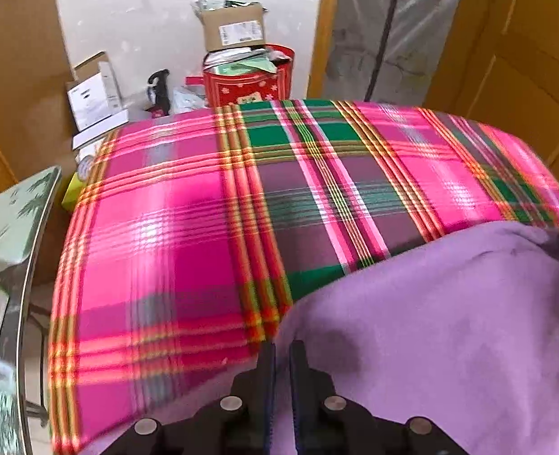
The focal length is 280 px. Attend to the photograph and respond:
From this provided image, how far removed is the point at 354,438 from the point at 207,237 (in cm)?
15.6

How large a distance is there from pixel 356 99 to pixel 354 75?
168 mm

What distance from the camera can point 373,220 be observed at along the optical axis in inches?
7.96

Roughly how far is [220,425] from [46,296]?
2.958 ft

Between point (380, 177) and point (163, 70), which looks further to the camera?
point (163, 70)

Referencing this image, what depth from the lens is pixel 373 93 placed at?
1.44 metres

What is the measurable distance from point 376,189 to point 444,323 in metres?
0.12

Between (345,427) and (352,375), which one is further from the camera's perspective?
(352,375)

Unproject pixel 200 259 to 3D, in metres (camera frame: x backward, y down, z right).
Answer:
(-0.173, 0.020, -0.051)

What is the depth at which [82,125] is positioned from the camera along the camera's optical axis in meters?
0.79

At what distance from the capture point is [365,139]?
0.27 metres

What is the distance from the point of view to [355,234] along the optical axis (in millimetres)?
193

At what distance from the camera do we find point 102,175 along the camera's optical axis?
0.748 feet

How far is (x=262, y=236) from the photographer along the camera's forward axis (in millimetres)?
187

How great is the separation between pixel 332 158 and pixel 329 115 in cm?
8.7

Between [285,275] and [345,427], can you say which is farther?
[285,275]

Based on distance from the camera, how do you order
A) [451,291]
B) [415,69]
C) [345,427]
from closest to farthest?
[345,427], [451,291], [415,69]

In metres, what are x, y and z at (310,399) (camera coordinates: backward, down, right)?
(-0.071, 0.051, 0.009)

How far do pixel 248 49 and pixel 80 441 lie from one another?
0.99m

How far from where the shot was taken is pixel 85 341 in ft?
0.43

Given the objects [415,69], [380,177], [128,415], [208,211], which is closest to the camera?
[128,415]

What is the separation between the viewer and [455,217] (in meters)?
0.21

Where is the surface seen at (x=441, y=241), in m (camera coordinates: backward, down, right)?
(-0.168, 0.005, 0.113)
